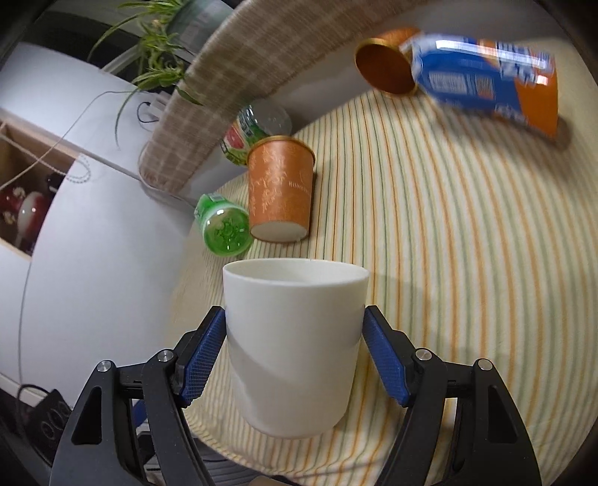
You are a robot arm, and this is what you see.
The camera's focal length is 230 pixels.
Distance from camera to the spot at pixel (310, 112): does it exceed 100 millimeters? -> yes
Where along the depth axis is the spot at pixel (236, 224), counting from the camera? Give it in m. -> about 0.261 meters
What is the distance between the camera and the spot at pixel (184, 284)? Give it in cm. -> about 41.3 centimeters
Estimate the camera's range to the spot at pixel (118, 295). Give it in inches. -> about 16.0 inches
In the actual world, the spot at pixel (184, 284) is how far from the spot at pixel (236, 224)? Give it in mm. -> about 233 millimeters
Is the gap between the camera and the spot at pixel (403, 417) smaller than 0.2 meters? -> yes
